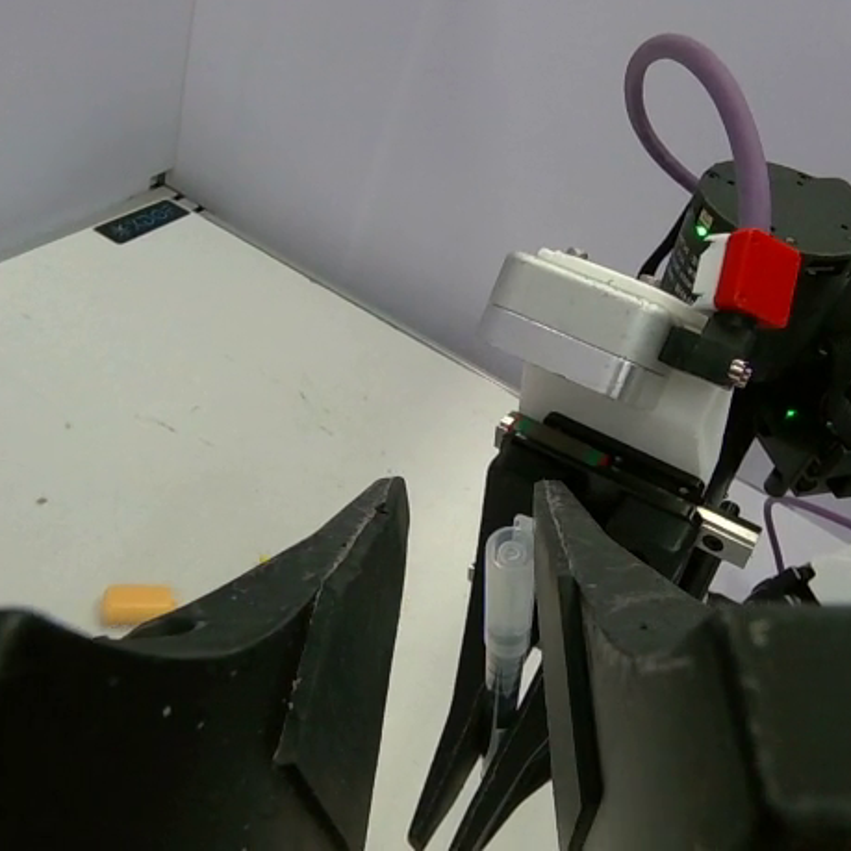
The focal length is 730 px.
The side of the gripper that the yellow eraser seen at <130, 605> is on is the left.
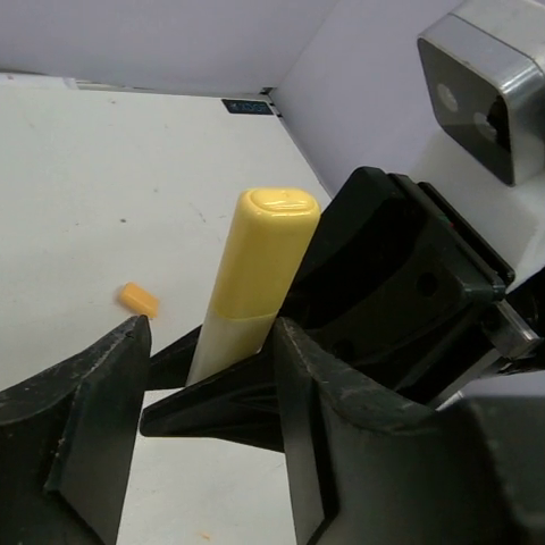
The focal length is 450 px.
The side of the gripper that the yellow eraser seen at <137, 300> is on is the left.
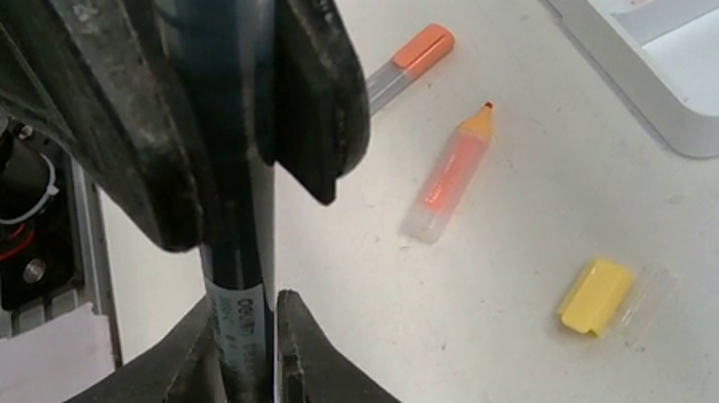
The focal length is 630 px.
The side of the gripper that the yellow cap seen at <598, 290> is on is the right.
